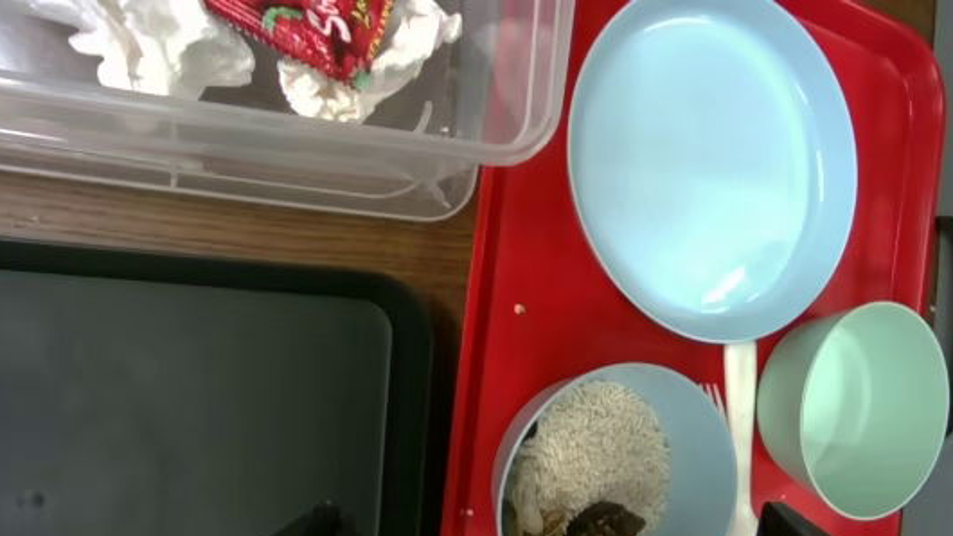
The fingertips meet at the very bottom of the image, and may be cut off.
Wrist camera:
Input: Which direction, left or right, aligns the end effector with the black tray at pixel (44, 279)?
Output: left
Input: To aim the TCP right at the plate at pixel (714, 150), is that up or down in the image?
Output: up
Input: In this picture, the red tray at pixel (579, 331) is left of the gripper or right?
Output: right
